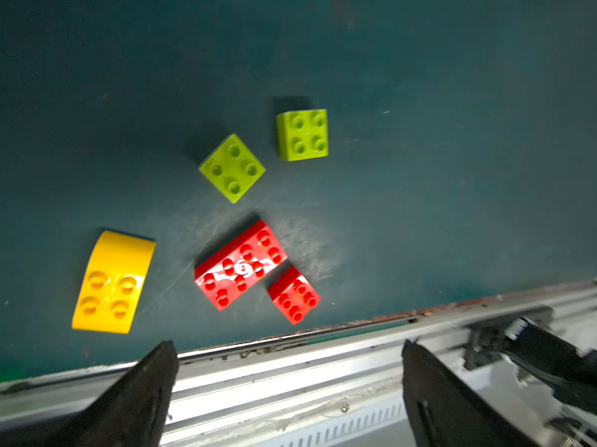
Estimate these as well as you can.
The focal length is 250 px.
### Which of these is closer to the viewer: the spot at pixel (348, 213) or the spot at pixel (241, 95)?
spot at pixel (241, 95)

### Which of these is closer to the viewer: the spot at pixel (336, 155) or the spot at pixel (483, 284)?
spot at pixel (336, 155)

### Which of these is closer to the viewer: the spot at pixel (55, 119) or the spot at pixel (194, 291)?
spot at pixel (55, 119)

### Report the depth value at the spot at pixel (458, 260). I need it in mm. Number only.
305

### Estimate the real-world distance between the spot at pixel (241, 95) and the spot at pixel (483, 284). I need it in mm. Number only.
362

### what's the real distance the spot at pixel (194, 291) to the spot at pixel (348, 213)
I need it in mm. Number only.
143

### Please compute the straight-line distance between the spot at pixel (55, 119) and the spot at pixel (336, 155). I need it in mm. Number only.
185

